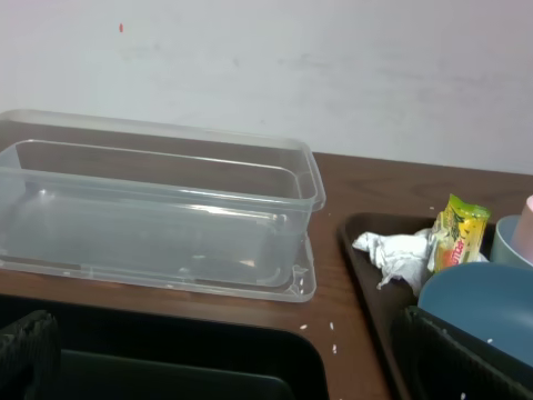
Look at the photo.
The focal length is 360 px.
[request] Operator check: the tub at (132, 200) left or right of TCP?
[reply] Left
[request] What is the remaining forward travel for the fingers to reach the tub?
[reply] 7.3 inches
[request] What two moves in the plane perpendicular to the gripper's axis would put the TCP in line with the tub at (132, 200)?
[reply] 2.8 inches to the left, then 2.1 inches down
